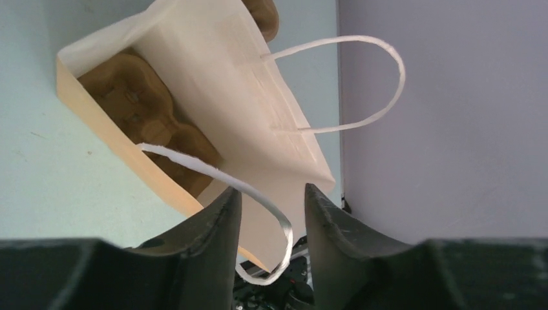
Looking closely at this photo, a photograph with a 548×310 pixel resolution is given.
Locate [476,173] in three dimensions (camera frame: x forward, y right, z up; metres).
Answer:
(0.537, 0.393, -0.034)

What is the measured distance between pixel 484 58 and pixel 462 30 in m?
0.07

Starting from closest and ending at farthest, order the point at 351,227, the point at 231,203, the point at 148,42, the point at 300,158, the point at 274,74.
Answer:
the point at 351,227 → the point at 231,203 → the point at 274,74 → the point at 300,158 → the point at 148,42

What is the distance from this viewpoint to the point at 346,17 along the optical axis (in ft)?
2.31

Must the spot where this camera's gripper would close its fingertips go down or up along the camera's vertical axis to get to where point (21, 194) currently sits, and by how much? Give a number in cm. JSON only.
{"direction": "down", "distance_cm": 2.9}

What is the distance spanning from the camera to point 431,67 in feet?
1.88

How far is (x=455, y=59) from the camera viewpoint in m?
0.54

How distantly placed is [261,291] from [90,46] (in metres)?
0.53

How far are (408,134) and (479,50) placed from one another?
0.675 ft

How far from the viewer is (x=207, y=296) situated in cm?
7.2

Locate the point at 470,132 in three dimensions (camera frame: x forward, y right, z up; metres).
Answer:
(0.536, 0.379, 0.047)

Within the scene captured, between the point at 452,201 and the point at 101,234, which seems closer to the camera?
the point at 101,234

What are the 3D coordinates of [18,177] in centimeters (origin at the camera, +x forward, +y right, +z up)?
(33.2, -31.0, -2.6)

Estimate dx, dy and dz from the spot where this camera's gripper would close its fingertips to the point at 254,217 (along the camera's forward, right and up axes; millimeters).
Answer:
(138, -20, -47)

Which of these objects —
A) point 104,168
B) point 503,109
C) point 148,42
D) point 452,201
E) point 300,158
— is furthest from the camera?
point 452,201

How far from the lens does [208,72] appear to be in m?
0.29

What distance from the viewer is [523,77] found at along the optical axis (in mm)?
463

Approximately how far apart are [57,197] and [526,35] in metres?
0.75

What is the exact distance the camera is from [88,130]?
371mm

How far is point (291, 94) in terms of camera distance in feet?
0.80

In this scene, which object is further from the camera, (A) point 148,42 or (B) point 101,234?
(B) point 101,234

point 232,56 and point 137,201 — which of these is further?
point 137,201

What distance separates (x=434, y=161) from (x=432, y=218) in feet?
0.43

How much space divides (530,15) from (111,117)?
659mm

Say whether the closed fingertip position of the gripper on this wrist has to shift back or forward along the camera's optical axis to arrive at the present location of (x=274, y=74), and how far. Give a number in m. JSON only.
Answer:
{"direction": "forward", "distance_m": 0.085}

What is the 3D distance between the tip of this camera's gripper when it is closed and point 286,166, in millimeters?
174

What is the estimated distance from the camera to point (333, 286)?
7.2cm
